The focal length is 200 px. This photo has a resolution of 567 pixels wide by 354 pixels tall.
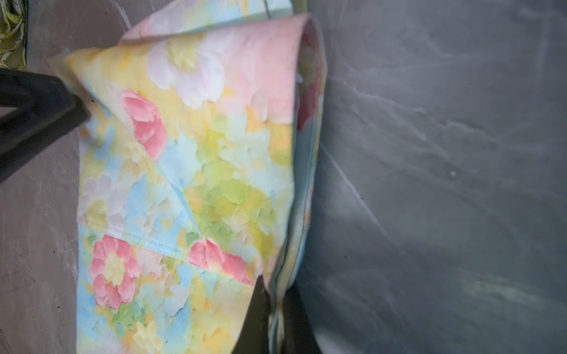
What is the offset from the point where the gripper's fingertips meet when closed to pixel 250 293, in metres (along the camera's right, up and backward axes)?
(-0.014, -0.005, -0.003)

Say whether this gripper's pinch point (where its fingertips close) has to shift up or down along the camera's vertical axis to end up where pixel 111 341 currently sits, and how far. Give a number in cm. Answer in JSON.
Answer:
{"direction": "down", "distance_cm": 6.8}

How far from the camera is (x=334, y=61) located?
0.088 m

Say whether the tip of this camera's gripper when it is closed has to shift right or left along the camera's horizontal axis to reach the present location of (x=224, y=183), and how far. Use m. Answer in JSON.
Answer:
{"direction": "left", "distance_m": 0.025}

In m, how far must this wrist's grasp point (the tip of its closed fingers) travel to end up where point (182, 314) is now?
0.065

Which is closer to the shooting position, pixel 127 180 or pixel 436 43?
pixel 436 43

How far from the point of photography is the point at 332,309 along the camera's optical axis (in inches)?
3.60

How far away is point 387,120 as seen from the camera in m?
0.080

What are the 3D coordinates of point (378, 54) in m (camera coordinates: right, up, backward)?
(0.041, 0.045, -0.080)

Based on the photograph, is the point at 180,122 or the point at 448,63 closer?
the point at 448,63

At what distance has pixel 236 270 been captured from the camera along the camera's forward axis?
0.330ft

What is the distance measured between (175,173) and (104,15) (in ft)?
0.582

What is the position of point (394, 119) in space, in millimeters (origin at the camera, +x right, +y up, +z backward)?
(46, 20, -79)

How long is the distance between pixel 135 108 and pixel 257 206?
0.250ft

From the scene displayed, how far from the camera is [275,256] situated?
0.274ft

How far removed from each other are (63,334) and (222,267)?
0.294m

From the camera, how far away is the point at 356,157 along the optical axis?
85 mm

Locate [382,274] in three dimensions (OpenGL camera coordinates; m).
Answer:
(0.044, -0.039, -0.082)

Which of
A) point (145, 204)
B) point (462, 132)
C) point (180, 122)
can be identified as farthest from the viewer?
point (145, 204)

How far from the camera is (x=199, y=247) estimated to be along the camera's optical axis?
0.108 meters

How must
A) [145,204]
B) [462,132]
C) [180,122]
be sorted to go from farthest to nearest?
[145,204]
[180,122]
[462,132]

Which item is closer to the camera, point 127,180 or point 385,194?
point 385,194

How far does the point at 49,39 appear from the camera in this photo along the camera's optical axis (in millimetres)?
232

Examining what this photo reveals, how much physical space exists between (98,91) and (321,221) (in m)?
0.130

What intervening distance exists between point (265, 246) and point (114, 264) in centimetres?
12.3

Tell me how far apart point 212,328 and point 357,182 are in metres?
0.105

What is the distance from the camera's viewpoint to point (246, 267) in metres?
0.097
